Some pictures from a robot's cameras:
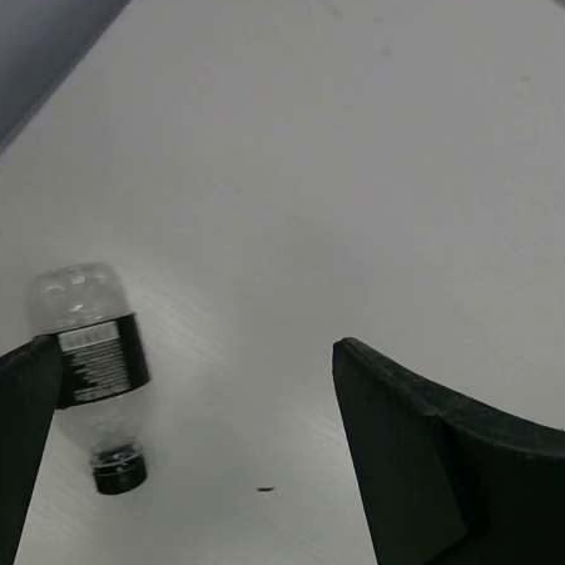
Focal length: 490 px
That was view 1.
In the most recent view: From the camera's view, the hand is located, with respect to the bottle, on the right.
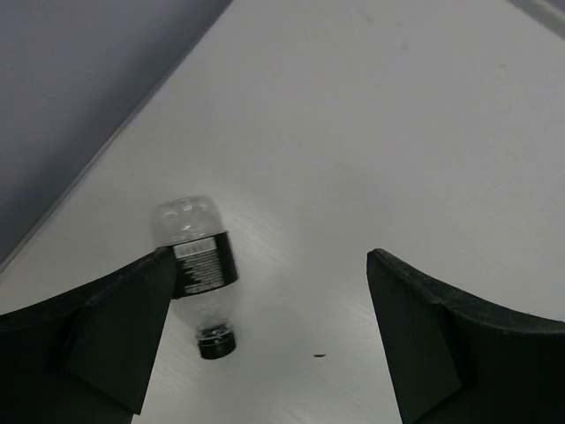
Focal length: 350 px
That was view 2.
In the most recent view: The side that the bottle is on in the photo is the left.
